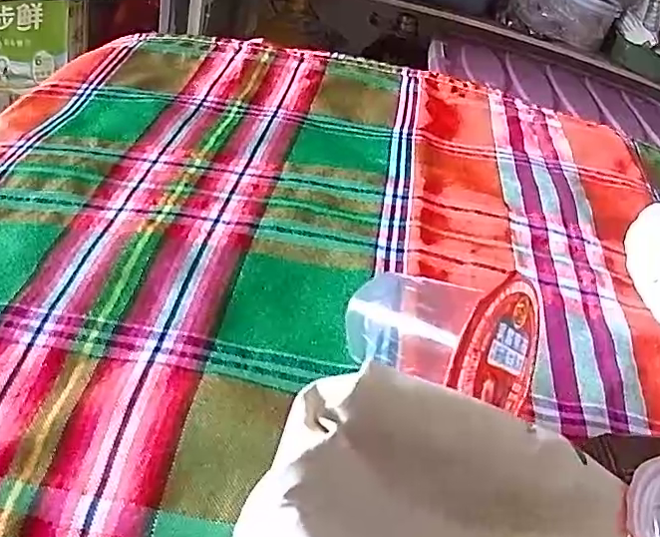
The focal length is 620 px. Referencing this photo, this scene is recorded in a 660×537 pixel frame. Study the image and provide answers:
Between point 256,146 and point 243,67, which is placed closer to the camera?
point 256,146

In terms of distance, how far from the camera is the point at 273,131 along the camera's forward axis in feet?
0.911

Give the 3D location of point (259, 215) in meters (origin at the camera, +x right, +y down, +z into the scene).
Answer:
(-0.025, -0.020, 0.223)

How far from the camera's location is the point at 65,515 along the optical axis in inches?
4.74

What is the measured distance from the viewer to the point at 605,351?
7.58 inches

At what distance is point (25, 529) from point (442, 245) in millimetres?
167

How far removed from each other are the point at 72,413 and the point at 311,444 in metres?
0.076

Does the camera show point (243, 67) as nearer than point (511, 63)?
Yes

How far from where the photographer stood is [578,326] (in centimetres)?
20.0

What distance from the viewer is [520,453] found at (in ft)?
0.385

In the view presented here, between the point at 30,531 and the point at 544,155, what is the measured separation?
0.917 ft

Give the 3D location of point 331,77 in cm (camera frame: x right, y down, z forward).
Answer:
(-0.1, -10.7, 32.9)

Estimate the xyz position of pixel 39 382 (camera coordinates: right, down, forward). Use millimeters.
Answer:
(-78, 26, 149)

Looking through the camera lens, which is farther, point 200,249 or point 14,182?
point 14,182

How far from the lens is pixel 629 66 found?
42.74 inches

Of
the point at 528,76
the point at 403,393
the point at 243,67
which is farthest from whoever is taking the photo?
the point at 528,76

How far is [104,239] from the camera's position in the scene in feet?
0.660

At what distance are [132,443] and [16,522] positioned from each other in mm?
34

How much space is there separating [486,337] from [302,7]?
117.4 centimetres

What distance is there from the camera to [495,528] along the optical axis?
4.44 inches

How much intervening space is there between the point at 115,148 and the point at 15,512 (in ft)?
0.555

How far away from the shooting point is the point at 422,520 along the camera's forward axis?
0.107 meters

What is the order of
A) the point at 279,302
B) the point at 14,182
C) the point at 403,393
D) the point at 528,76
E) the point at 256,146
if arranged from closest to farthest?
the point at 403,393
the point at 279,302
the point at 14,182
the point at 256,146
the point at 528,76
